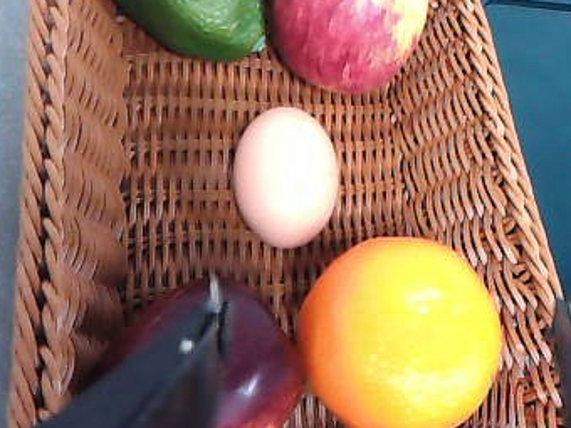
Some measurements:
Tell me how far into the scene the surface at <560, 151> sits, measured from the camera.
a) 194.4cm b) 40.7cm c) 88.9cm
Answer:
b
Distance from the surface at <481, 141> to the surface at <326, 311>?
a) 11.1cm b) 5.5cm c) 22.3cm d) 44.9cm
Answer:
a
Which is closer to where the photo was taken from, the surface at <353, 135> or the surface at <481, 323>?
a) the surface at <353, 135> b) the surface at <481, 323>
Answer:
b
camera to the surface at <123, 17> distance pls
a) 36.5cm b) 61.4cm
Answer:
a
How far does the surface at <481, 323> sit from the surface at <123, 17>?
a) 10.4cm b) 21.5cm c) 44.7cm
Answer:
b
